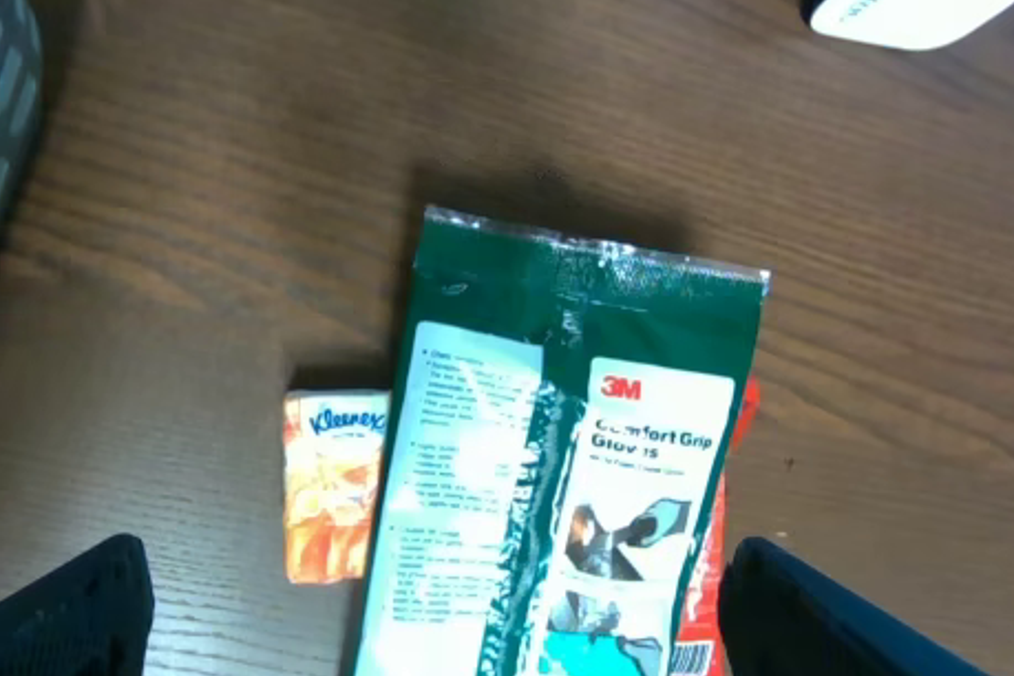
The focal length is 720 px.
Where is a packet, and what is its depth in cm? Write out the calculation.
Pixel: (579, 345)
Endpoints: (389, 462), (706, 523)
Size in the image = sqrt((706 - 389)**2 + (523 - 462)**2) = 323 px
True size ~ 13.2 cm
Depth = focal length * true size / size in the image = 720 * 13.2 / 323 = 29.4 cm
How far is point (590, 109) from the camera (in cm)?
34.6
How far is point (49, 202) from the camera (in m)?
0.295
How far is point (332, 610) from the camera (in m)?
0.307
